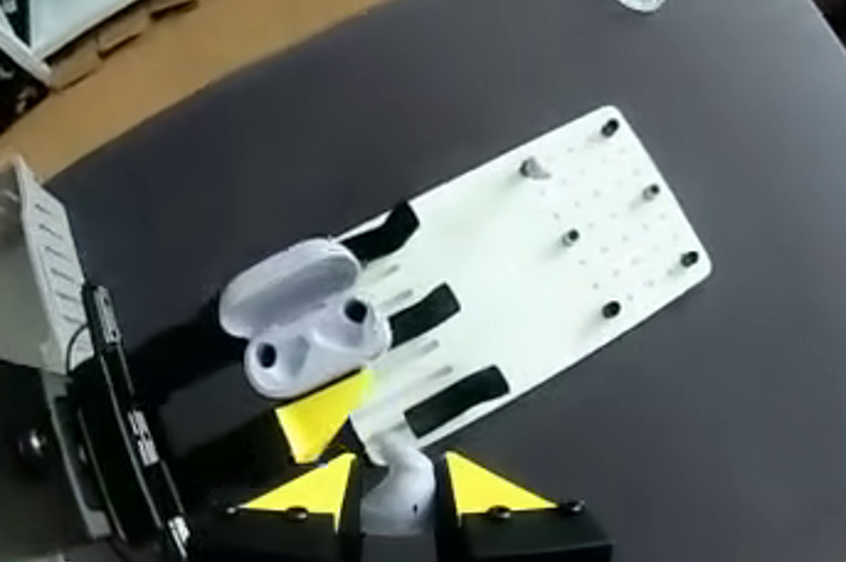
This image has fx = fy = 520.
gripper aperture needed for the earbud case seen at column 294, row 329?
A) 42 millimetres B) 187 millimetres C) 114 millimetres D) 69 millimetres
A)
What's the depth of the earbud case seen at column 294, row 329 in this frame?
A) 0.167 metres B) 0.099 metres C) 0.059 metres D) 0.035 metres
A)
